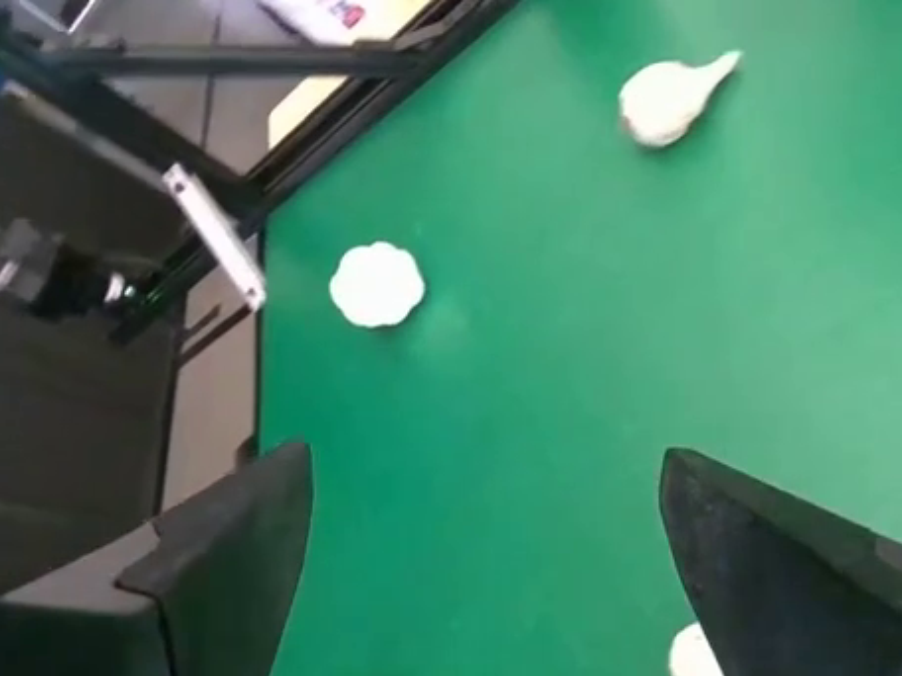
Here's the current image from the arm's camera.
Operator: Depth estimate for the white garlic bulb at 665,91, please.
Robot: Relative to the camera, the white garlic bulb at 665,91 sits at a depth of 34.5 centimetres.
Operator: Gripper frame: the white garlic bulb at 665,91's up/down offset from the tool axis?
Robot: In the end effector frame, the vertical misalignment between the approach axis and the white garlic bulb at 665,91 is 7.1 centimetres up.
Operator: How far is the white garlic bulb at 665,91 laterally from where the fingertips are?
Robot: The left-right offset of the white garlic bulb at 665,91 with respect to the end effector is 11.5 centimetres right.
